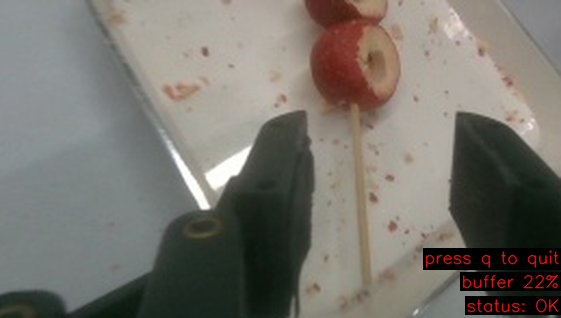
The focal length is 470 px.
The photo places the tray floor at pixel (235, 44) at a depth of 161 millimeters.
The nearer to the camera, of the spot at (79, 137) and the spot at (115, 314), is the spot at (115, 314).
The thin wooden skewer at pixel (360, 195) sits 151 millimeters from the camera.
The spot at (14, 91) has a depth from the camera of 140 millimeters.
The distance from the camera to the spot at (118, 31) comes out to 151 millimeters.
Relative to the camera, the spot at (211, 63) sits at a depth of 156 millimeters.
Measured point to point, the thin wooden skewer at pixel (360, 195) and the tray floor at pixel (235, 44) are 67 millimeters apart.
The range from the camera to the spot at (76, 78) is 145 millimeters.
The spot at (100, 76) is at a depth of 148 millimeters.
